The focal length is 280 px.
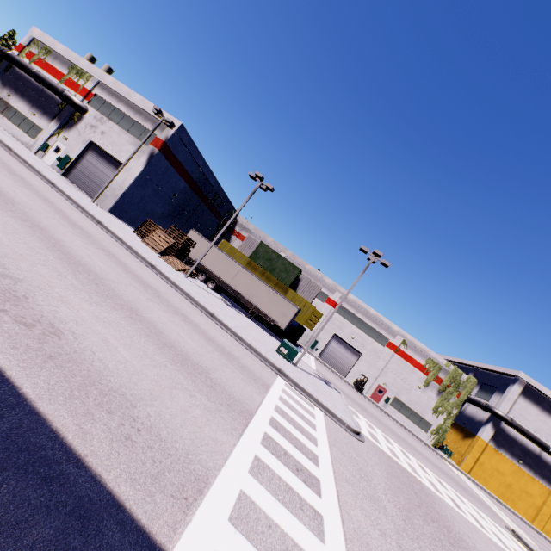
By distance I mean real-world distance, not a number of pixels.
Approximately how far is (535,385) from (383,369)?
19886 mm

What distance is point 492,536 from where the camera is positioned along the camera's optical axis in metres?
15.0

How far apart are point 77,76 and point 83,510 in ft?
131

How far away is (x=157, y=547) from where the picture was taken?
3127 mm

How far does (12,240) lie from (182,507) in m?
8.17

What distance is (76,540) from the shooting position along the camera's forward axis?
2695 mm

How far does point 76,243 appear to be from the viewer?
1130 centimetres

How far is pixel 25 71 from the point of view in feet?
93.9

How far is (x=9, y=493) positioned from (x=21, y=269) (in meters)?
5.63

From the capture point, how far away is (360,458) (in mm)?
11438

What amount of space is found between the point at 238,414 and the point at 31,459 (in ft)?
16.4

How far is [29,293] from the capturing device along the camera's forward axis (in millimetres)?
5895

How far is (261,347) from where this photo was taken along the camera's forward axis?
17031 millimetres

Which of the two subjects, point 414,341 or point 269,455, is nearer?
point 269,455

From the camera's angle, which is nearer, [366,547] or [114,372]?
[114,372]

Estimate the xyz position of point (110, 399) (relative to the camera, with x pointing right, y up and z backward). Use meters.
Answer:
(-2.81, -2.12, -4.70)

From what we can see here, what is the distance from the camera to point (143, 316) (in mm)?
9133

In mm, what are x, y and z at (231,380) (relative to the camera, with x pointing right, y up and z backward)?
(-1500, -3568, -9320)

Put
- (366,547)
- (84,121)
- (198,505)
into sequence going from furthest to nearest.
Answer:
(84,121)
(366,547)
(198,505)

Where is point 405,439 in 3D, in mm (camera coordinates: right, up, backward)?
(12713, -16092, -27031)

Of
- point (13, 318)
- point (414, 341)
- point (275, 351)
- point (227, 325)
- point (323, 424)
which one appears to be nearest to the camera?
point (13, 318)

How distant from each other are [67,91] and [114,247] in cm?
2369
